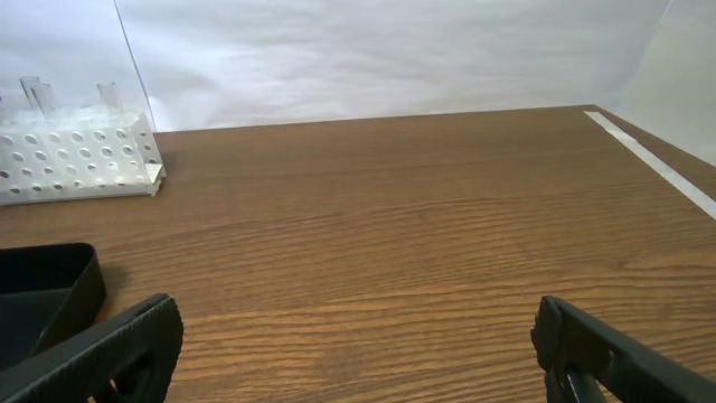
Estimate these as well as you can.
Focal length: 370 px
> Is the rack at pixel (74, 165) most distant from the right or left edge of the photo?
right
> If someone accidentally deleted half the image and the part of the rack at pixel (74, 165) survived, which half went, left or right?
right
